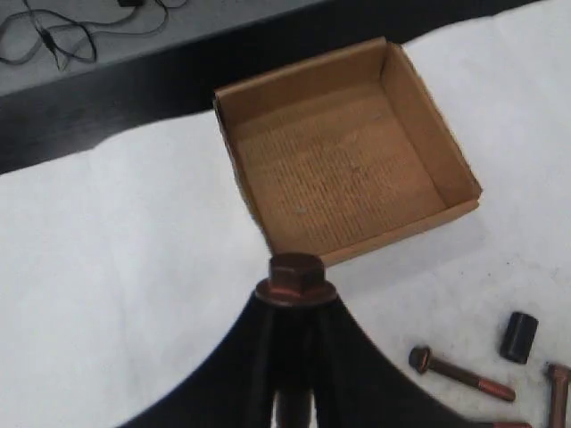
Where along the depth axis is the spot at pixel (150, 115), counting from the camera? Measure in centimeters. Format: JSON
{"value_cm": 38.7}

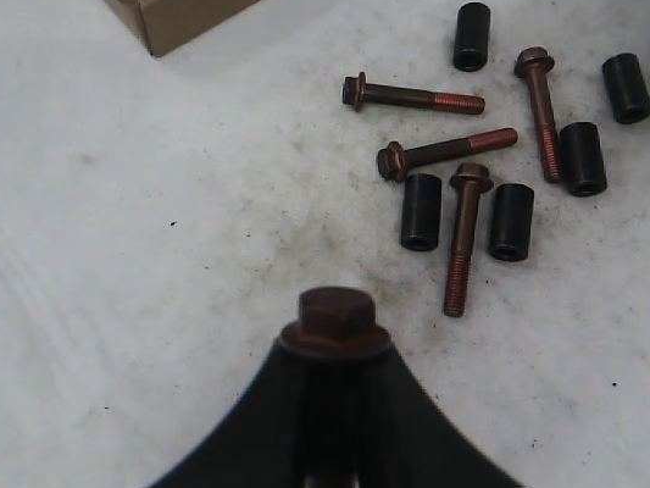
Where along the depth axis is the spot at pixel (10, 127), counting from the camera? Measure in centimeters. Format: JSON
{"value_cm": 29.5}

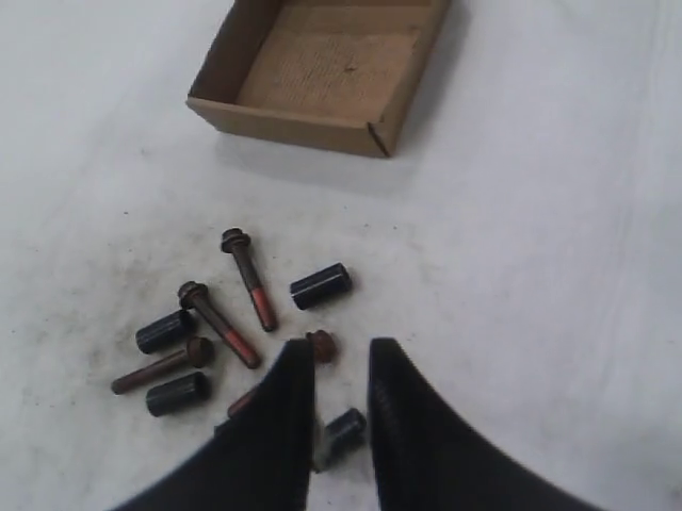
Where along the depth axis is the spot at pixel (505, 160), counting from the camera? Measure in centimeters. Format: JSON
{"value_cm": 31.2}

